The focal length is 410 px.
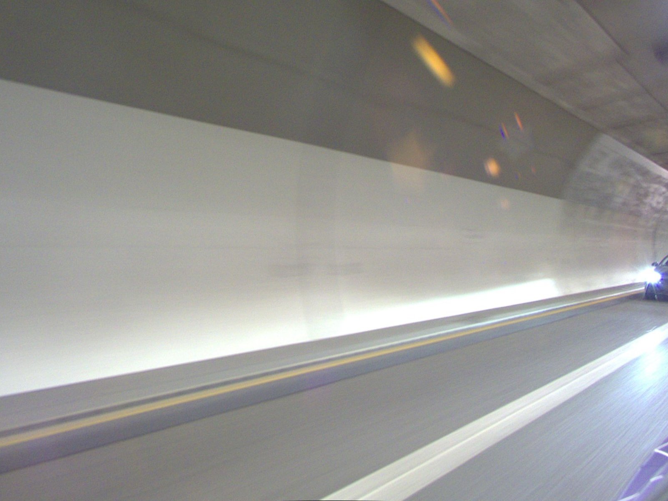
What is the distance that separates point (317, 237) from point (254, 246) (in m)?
1.20

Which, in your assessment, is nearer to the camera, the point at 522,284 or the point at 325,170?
the point at 325,170

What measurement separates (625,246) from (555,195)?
8.06m

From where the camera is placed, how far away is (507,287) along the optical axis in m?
10.7

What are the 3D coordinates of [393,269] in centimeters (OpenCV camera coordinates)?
(114, 34, 795)

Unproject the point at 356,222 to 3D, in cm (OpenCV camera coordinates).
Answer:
(40, -49, 738)

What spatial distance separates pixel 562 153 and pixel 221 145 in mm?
10201

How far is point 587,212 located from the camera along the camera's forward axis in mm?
14673

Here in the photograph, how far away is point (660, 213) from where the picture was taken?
69.1 feet

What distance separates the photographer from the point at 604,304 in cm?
1114

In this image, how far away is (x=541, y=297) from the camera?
11.5 meters

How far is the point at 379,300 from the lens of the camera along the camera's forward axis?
7502 millimetres

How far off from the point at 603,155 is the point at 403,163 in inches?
367

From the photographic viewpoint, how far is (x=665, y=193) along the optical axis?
65.8 feet

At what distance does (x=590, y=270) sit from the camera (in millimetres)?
14782

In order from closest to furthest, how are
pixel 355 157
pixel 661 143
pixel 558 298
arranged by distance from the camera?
1. pixel 355 157
2. pixel 558 298
3. pixel 661 143

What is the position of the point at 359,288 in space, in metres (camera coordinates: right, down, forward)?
(0.44, 0.64, 7.24)

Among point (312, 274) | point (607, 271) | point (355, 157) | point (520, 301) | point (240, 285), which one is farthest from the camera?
point (607, 271)

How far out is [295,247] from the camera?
21.2ft

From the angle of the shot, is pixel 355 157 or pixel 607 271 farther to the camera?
pixel 607 271

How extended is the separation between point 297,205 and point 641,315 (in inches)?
333

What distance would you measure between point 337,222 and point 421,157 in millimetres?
2381

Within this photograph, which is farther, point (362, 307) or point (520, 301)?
point (520, 301)
